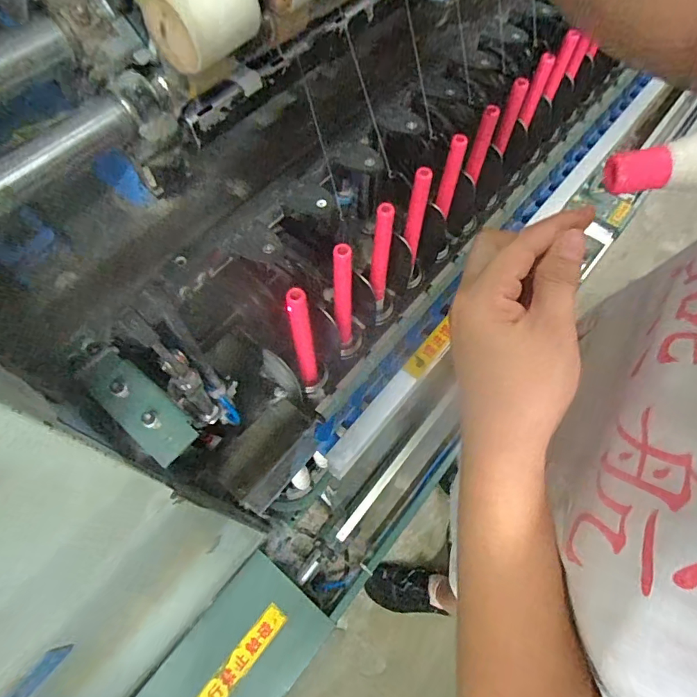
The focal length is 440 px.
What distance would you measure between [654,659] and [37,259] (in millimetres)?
416

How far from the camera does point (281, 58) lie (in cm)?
31.7

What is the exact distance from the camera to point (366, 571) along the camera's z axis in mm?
1023

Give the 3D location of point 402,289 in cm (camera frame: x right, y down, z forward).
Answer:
(7.5, -8.1, 60.9)

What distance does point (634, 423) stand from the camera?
20.5 centimetres

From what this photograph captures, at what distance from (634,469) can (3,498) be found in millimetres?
348

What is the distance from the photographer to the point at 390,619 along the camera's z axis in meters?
1.14

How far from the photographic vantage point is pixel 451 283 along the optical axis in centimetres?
66.2

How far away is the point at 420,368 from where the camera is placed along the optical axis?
90.6 centimetres

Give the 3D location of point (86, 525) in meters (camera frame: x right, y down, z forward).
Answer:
(-0.222, 0.150, 0.373)

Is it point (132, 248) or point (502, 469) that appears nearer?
point (502, 469)

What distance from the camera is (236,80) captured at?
30.3 cm

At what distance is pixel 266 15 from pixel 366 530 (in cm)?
116.2

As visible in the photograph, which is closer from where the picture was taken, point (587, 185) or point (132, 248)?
point (132, 248)

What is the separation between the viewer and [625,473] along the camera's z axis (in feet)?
0.65

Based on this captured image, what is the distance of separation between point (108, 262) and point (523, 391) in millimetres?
307

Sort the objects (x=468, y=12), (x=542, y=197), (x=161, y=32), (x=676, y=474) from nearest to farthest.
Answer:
(x=676, y=474)
(x=161, y=32)
(x=468, y=12)
(x=542, y=197)

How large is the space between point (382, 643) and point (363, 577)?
236 millimetres

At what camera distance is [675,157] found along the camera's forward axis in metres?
0.20

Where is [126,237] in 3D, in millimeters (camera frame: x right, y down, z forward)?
(-174, -86, 344)

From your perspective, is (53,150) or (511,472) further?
(53,150)

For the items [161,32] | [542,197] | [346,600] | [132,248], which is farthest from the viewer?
[542,197]

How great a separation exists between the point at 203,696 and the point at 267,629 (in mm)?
173
